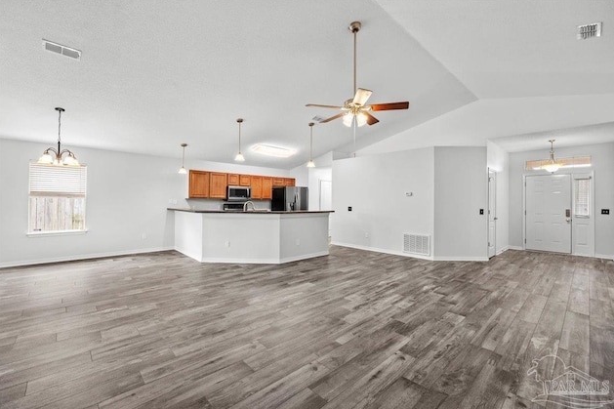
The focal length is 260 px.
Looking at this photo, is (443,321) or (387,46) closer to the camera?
(443,321)

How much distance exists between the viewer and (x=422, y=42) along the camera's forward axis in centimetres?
345

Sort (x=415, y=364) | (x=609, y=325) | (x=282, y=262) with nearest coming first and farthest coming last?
(x=415, y=364), (x=609, y=325), (x=282, y=262)

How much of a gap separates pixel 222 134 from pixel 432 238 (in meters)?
5.18

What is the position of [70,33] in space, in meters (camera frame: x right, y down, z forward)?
(-2.41, -1.74, 2.69)

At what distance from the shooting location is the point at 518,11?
2.46 metres

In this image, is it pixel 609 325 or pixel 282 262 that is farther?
pixel 282 262

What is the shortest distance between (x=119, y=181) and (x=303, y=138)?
4.46 m

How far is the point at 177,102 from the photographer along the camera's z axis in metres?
4.25

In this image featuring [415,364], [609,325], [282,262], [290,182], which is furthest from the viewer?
[290,182]

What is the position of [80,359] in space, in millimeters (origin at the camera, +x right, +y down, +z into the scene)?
(-1802, 1235, 2113)

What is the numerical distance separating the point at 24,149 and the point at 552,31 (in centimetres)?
844

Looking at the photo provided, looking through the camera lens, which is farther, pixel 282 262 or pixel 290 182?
pixel 290 182

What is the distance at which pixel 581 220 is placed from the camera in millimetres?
6342

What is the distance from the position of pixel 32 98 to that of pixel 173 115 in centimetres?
177

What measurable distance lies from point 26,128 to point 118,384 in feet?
17.2

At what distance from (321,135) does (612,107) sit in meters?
5.16

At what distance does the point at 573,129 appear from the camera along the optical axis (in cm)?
500

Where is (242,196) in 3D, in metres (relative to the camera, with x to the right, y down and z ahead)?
(-1.93, -0.24, 7.90)

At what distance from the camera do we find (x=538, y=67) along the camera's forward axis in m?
3.46

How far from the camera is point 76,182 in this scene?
5734 millimetres

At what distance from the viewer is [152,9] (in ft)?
8.37

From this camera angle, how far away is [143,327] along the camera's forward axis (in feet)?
8.67
